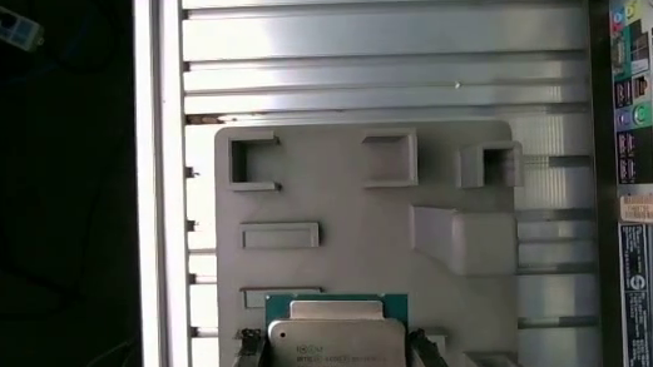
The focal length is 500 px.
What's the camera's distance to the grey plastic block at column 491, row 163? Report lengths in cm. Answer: 34.9 centimeters
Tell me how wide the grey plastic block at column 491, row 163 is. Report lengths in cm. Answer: 4.3 centimeters
